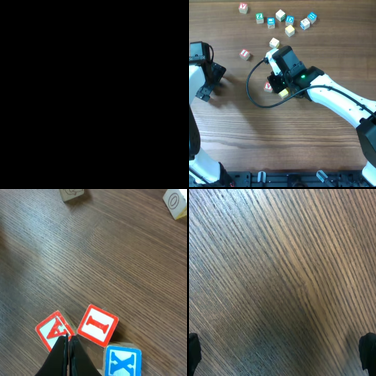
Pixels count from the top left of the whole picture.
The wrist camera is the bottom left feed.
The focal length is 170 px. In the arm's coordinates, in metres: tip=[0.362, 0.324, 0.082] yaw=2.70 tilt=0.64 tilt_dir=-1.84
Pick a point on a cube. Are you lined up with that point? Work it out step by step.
Cube: pixel (53, 329)
Where the gripper would land if it went straight down: (78, 331)
Error right in the image ≈ -0.022 m
Error up in the image ≈ 0.003 m
Image right, in the arm's axes = (cos(yaw), sin(yaw)) = (cos(2.70), sin(2.70)) = (-0.904, 0.427)
Image up, in the arm's axes = (-sin(yaw), cos(yaw)) = (-0.427, -0.904)
Move = error right × image right + error up × image up = -0.022 × (-0.904, 0.427) + 0.003 × (-0.427, -0.904) = (0.019, -0.012) m
New position = tip + move = (0.362, 0.324) + (0.019, -0.012) = (0.381, 0.312) m
Distance to move = √(0.019² + (-0.012)²) = 0.022 m
Lined up (within 0.02 m)? 0.022 ≥ 0.02, so no
